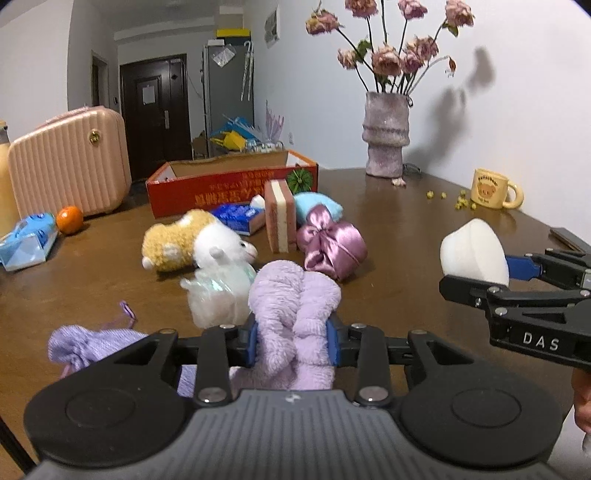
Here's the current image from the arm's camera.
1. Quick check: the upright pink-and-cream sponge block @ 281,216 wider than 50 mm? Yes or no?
No
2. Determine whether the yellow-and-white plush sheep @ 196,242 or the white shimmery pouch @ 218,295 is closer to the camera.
white shimmery pouch
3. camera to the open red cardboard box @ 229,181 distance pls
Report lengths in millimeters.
485
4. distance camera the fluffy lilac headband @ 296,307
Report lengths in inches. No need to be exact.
5
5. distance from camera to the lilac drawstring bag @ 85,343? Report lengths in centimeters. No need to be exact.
15
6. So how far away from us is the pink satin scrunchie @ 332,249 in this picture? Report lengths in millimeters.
285
